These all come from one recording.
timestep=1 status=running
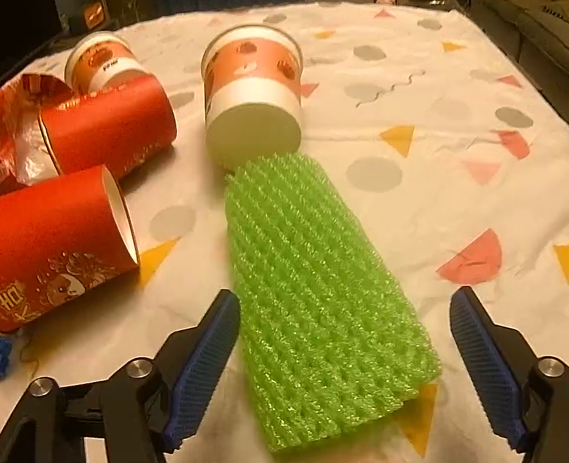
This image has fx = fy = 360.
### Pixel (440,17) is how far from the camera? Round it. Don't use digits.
forty centimetres

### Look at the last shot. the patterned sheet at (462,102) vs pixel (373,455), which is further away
the patterned sheet at (462,102)

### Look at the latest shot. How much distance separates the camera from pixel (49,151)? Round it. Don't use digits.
eighteen centimetres

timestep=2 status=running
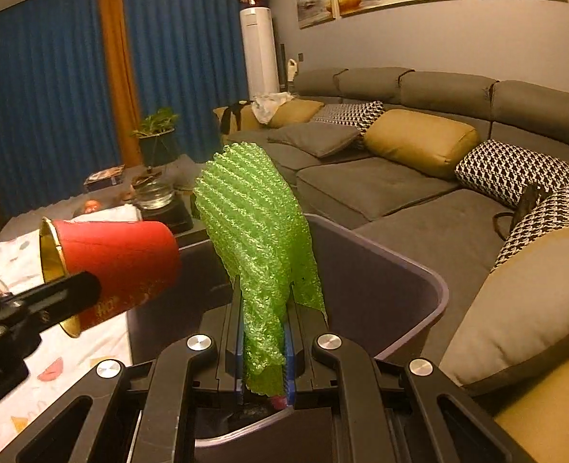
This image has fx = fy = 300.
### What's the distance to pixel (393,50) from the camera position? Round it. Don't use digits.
one hundred seventy-seven centimetres

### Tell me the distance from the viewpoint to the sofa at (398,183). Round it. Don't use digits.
one hundred twenty-seven centimetres

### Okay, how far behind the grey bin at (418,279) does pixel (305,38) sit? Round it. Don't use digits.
two hundred thirty-six centimetres

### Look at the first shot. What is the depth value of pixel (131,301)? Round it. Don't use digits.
seventeen centimetres

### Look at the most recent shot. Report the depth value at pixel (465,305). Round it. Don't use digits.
fifty-seven centimetres

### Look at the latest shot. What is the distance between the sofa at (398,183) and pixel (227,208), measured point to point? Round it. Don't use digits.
one hundred twenty-eight centimetres

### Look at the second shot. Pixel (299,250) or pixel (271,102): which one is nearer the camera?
pixel (299,250)

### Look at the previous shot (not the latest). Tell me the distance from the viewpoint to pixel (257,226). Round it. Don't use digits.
fifteen centimetres

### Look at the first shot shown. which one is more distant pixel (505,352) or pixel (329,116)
pixel (329,116)

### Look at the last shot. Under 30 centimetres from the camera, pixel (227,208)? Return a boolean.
true

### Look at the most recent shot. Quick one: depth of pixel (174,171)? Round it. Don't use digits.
one hundred sixty-one centimetres

